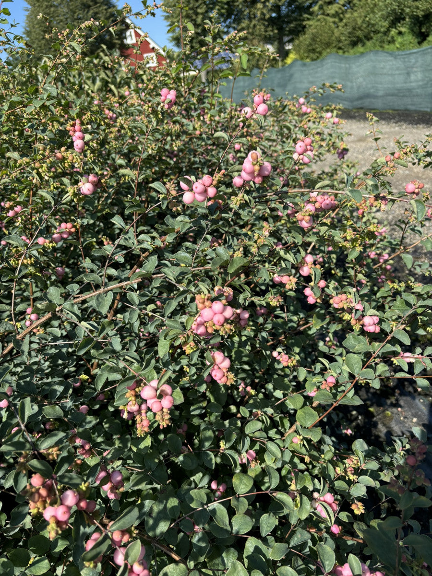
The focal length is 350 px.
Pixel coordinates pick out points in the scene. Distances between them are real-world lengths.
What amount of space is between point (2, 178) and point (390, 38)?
28314mm

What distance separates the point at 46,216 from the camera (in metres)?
1.89

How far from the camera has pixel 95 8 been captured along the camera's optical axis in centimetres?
2269

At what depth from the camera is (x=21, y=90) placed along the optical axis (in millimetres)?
2438

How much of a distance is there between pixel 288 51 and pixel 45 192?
35.3 metres

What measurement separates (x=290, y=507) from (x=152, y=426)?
635 millimetres

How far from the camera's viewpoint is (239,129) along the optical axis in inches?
67.3

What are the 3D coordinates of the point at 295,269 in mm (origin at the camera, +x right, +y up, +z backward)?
(516, 120, -2281)

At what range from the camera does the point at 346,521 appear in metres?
1.61

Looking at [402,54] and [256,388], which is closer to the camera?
[256,388]

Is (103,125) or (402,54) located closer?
(103,125)

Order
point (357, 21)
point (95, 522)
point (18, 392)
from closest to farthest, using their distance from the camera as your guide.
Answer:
point (95, 522), point (18, 392), point (357, 21)

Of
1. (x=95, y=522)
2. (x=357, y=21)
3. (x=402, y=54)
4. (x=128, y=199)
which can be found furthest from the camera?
(x=357, y=21)

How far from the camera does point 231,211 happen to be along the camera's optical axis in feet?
7.41

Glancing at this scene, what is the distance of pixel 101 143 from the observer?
2.66 metres

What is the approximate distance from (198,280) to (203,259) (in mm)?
249

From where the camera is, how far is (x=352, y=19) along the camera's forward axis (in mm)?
25094

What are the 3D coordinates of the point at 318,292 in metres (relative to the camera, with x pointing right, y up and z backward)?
(0.46, -0.02, -1.56)

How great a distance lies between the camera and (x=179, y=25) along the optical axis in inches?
102

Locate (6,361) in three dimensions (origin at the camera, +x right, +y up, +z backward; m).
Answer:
(-1.12, -0.39, -1.88)

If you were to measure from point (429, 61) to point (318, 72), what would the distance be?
4831 millimetres

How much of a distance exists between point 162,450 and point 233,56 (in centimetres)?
362

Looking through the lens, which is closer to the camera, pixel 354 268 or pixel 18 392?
pixel 18 392
